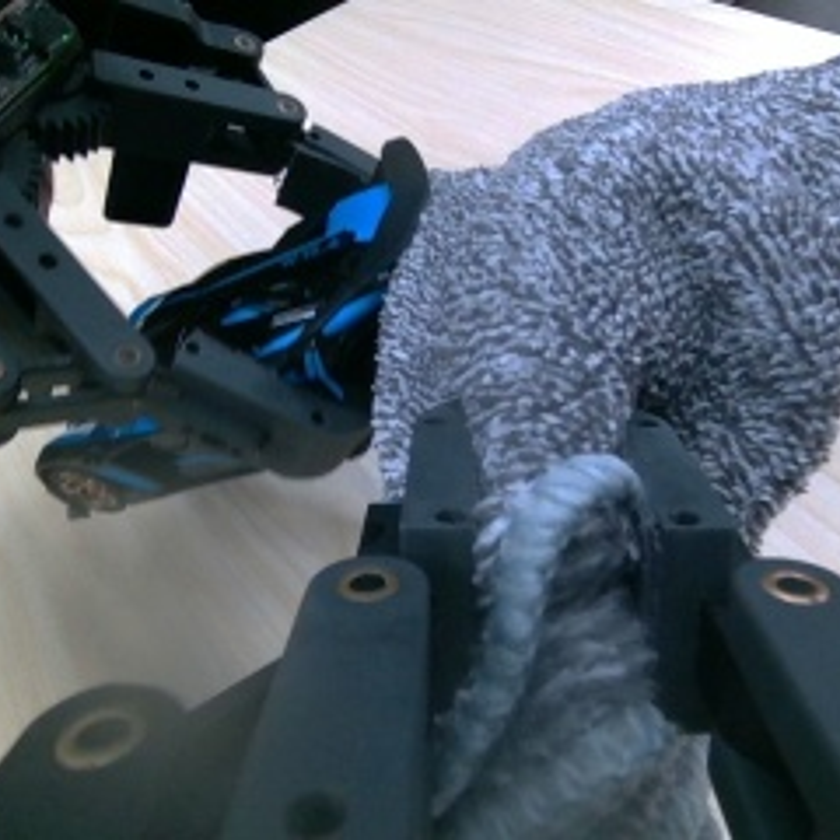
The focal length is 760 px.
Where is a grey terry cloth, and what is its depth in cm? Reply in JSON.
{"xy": [645, 271], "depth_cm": 10.9}
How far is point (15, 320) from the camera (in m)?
0.141
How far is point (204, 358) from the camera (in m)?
0.144
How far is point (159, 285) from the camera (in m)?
0.361
